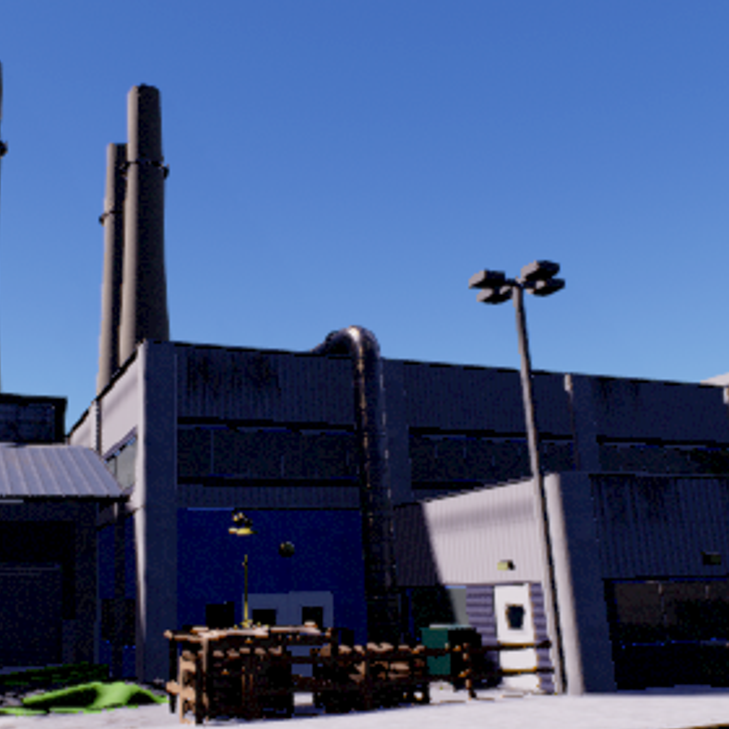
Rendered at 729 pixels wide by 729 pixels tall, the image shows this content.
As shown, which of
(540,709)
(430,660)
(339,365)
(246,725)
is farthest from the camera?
(339,365)

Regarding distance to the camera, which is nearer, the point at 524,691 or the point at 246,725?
the point at 246,725

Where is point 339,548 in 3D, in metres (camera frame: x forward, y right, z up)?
(26.09, -0.91, -5.89)

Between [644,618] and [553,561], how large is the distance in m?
2.96

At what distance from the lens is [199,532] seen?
24056 mm

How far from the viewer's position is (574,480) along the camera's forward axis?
20497mm

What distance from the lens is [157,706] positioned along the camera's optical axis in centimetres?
1932

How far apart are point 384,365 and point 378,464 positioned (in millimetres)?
3836

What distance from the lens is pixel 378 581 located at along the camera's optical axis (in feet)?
82.6

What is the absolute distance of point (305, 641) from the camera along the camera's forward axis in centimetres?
1720

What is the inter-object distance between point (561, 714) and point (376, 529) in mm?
10052

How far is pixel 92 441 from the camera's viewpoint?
103 feet

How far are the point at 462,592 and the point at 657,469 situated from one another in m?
12.9

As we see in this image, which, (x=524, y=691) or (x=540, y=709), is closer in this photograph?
(x=540, y=709)

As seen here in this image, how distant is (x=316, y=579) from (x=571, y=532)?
343 inches

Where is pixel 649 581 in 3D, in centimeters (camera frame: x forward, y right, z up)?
(2115, 676, -540)

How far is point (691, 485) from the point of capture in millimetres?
22510

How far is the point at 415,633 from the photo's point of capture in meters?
25.7

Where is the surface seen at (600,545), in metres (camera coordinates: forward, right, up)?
(20.60, 5.46, -4.42)

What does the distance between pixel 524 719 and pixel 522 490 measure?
6.95m

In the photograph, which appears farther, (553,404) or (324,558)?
(553,404)

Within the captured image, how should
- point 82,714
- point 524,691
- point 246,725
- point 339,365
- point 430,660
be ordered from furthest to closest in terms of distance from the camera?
point 339,365 → point 430,660 → point 524,691 → point 82,714 → point 246,725

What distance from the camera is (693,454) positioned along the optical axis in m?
34.5
